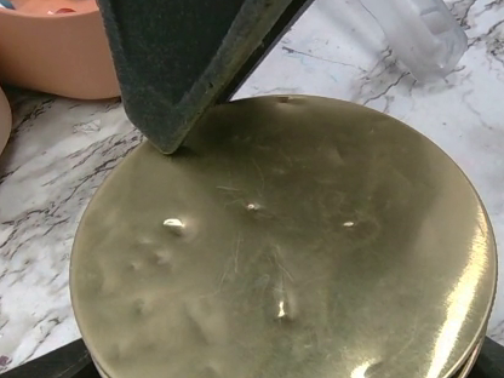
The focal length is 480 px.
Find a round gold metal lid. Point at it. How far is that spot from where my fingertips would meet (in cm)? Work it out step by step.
Where the fingertips would meet: pixel (295, 314), depth ≈ 14.9 cm
Round gold metal lid: pixel (284, 279), depth ≈ 8.6 cm
Ahead = object depth − fingertip depth = 8.6 − 14.9 = -6.3 cm
Right of the fingertips ≈ 0.1 cm
Down from the fingertips ≈ -1.4 cm
Total distance = √(ahead² + right² + down²) = √((-6.3)² + 0.1² + (-1.4)²) = 6.5 cm
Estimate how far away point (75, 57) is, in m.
0.182
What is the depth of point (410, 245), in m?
0.089
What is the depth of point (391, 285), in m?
0.085
